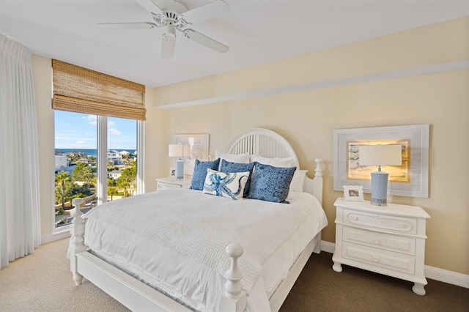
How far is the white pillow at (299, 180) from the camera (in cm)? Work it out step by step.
Edges: (300, 169), (296, 191)
Actual span ≈ 29.3 cm
Span in pixels = √((300 - 296)² + (191 - 169)²) = 22 px
Focal length ≈ 220 px
Distance = focal length × actual span / span in pixels = 220 × 29.3 / 22 = 293.0 cm
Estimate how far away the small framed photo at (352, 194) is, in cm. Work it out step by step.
Edges: (343, 193), (363, 193)
Actual span ≈ 23.2 cm
Span in pixels = 363 - 343 = 20 px
Distance = focal length × actual span / span in pixels = 220 × 23.2 / 20 = 255.2 cm
